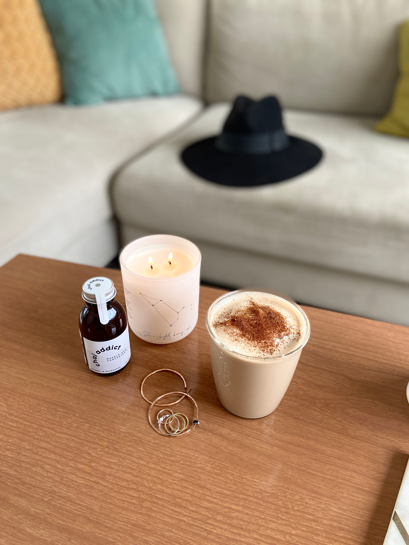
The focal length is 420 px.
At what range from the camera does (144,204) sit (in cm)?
123

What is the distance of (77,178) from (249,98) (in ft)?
2.03

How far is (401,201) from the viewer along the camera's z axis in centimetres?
103

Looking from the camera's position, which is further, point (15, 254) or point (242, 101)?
point (242, 101)

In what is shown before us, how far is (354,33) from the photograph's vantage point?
1476 mm

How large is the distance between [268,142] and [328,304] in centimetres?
51

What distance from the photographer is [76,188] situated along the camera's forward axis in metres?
1.14

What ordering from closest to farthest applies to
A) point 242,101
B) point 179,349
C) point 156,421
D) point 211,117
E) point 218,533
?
point 218,533
point 156,421
point 179,349
point 242,101
point 211,117

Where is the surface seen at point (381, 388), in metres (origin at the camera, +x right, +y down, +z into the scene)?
(0.22, 0.15, 0.53)

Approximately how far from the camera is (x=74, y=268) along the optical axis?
2.39 feet

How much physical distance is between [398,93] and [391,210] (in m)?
0.63

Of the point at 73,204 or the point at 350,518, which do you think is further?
the point at 73,204

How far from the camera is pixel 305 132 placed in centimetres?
143

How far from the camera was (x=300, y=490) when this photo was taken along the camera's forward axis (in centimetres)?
42

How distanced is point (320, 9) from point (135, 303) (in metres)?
1.46

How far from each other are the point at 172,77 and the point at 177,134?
469mm

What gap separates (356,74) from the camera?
1.52 meters

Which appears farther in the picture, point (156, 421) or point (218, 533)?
point (156, 421)

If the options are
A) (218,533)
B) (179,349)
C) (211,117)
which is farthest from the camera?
(211,117)

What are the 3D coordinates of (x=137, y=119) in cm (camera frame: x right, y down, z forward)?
(-25, -57, 155)

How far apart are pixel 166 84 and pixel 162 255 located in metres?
1.43

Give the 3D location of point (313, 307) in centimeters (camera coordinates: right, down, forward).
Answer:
(17, 6, 67)

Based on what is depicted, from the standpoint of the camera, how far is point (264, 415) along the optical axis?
1.60ft
